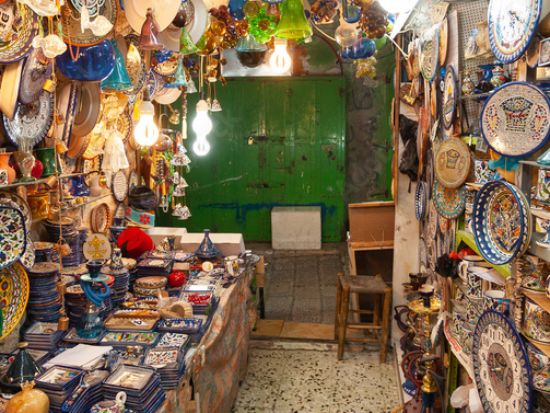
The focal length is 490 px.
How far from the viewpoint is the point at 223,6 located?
13.1ft

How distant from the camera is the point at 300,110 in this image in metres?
7.35

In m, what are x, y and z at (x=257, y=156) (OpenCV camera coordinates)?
(-0.27, -0.78, 7.47)

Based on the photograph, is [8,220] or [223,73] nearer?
[8,220]

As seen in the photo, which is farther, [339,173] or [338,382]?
[339,173]

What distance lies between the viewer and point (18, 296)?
212 centimetres

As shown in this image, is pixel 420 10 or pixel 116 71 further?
pixel 420 10

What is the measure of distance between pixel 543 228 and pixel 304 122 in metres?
6.05

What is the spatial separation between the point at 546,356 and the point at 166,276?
2.45m

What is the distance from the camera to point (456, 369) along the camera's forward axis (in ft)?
8.96

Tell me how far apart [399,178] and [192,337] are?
8.15 feet

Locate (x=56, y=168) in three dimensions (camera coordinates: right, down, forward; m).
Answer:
(-1.08, -0.20, 2.44)

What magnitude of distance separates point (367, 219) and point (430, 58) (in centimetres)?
231

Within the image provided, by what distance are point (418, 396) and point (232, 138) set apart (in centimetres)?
511

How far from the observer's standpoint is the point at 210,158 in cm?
754

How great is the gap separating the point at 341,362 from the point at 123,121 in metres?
2.65

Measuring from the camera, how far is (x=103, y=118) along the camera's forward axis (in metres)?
3.43

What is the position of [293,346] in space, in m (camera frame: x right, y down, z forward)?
(0.16, 1.22, 4.47)

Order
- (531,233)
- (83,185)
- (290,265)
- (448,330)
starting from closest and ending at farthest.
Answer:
(531,233), (448,330), (83,185), (290,265)

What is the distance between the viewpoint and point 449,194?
8.96 feet

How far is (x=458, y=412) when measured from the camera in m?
2.76

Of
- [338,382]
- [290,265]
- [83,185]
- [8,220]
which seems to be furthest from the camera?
[290,265]

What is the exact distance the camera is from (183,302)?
2.97 meters
